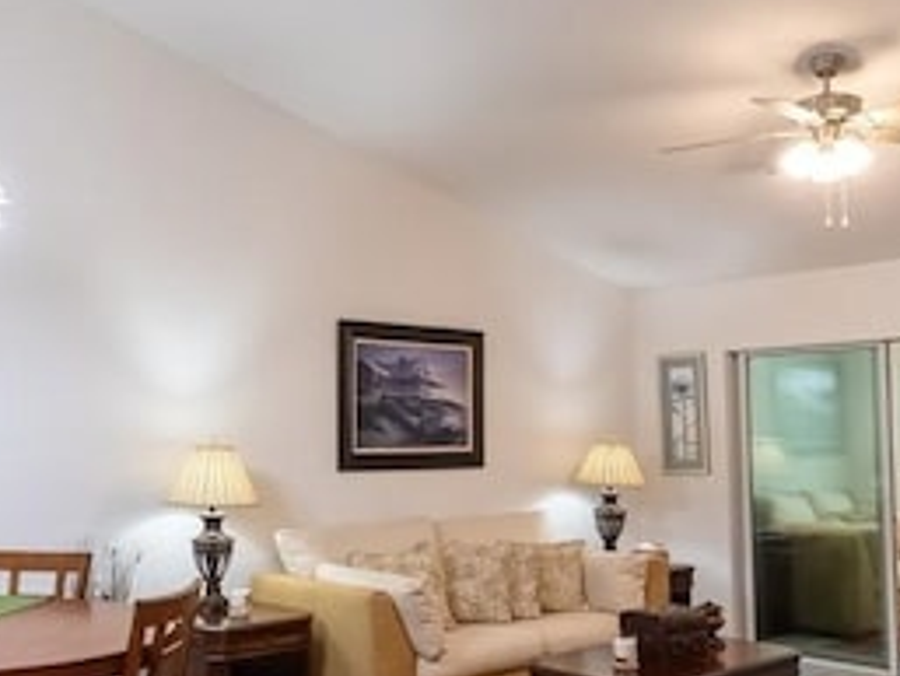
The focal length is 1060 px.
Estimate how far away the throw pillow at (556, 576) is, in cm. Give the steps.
Edges: (559, 541), (559, 613)
True size ~ 37.2 cm
Size in pixels = 613 - 541 = 72 px
Distance = focal length * true size / size in pixels = 1060 * 37.2 / 72 = 547.7 cm
